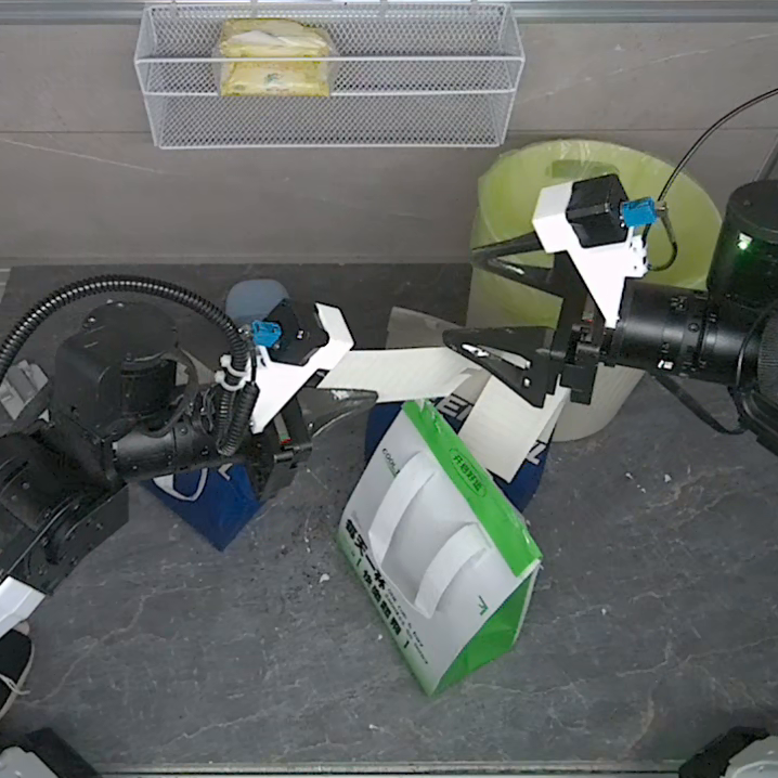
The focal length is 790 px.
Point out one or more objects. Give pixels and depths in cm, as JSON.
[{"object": "green white paper bag", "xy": [448, 563], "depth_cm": 68.5}, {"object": "yellow wet wipes pack", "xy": [259, 57], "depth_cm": 88.7}, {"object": "white wire mesh basket", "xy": [386, 83], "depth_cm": 90.2}]
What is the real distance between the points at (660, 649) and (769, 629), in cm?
13.3
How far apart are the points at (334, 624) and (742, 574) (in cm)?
47.7
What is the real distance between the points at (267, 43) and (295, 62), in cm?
3.7
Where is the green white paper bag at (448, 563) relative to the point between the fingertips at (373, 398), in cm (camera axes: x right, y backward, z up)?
7.2, -10.0, -15.2
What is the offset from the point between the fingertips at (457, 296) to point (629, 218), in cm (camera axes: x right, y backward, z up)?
7.5, 11.3, 3.9
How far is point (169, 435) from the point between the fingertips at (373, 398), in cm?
16.1
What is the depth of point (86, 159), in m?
1.125
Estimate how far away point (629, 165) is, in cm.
95.8
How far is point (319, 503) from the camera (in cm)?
97.5
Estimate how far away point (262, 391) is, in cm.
48.5
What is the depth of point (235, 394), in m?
0.525
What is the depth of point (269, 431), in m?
0.509
